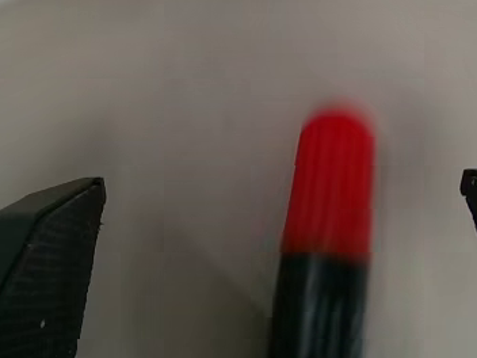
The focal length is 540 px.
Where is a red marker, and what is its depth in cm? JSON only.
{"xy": [321, 293], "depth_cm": 9.8}
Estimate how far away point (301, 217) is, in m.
0.105
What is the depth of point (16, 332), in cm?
6.4
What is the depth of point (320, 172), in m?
0.107
